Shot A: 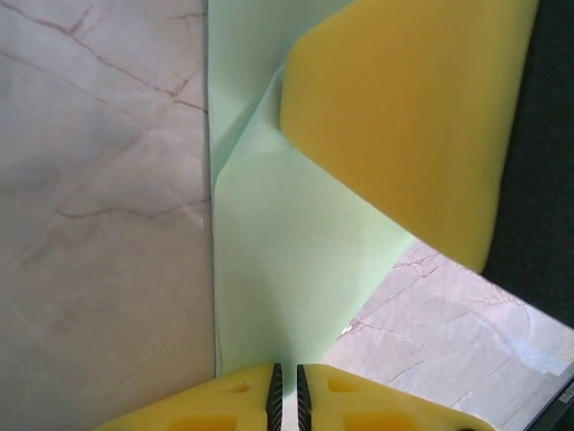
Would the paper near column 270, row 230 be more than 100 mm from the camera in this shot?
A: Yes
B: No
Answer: B: No
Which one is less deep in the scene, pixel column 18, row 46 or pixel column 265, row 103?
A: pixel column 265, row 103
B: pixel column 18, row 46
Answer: B: pixel column 18, row 46
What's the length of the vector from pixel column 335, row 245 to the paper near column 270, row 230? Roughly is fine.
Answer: 19 mm
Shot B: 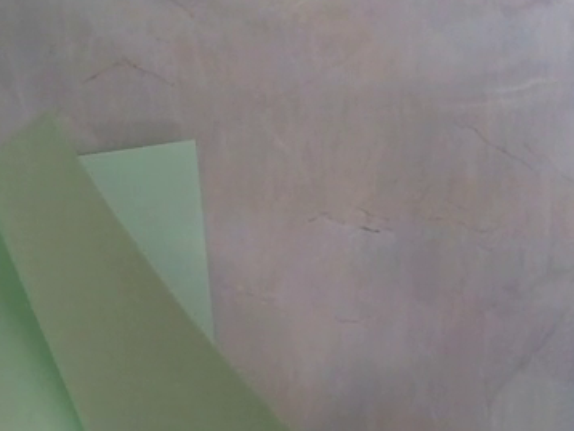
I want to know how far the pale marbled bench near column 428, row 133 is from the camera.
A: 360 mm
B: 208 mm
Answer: B: 208 mm
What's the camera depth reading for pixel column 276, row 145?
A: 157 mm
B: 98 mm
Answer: A: 157 mm
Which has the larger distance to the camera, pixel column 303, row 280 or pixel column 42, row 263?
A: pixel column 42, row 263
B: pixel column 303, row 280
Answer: B: pixel column 303, row 280
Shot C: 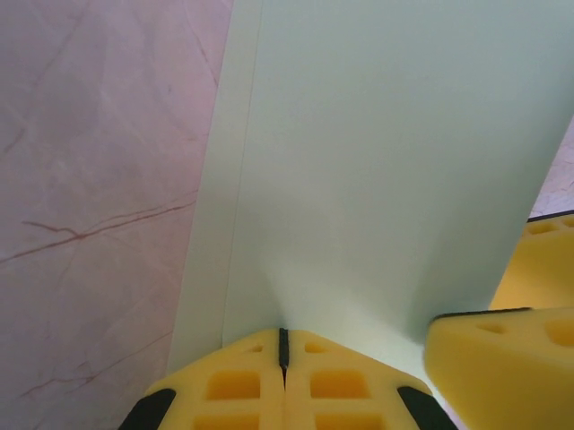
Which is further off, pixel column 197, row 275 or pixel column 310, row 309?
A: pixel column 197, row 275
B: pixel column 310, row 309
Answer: B: pixel column 310, row 309
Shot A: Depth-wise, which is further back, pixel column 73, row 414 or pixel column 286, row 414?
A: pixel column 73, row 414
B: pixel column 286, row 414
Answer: B: pixel column 286, row 414
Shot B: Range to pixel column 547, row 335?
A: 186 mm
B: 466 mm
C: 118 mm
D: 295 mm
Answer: D: 295 mm
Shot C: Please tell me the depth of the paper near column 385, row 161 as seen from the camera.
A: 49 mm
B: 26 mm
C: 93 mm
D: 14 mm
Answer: C: 93 mm
